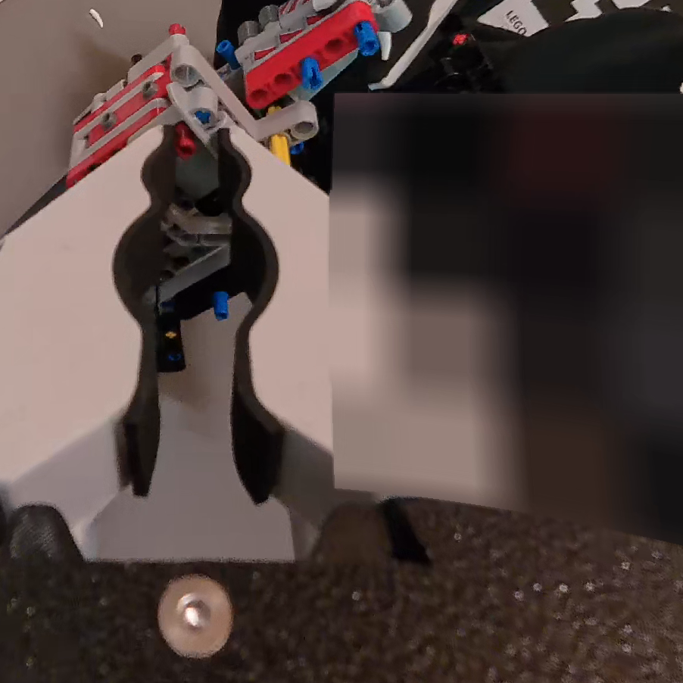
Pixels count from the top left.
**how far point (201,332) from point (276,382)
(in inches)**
9.7 inches.

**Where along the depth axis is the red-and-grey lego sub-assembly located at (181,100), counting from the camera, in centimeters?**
14.2 centimeters.

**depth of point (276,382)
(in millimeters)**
78 millimeters.

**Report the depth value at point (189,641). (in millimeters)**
58 millimeters.

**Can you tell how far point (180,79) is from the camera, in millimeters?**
144 millimeters.

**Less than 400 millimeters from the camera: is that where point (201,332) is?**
Yes.

